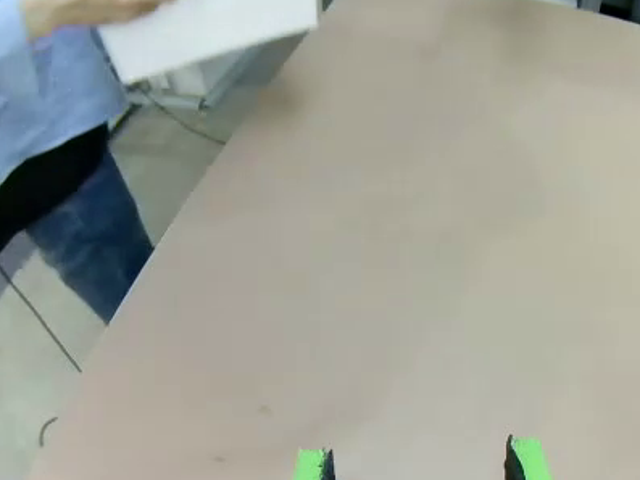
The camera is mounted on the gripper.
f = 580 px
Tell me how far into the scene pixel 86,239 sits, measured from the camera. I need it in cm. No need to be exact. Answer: 79
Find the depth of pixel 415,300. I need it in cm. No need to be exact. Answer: 55
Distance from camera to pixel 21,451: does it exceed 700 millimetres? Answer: yes
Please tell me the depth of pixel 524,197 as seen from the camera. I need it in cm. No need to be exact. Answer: 63
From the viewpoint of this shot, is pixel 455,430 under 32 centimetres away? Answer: no
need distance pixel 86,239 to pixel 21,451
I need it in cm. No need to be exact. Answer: 101
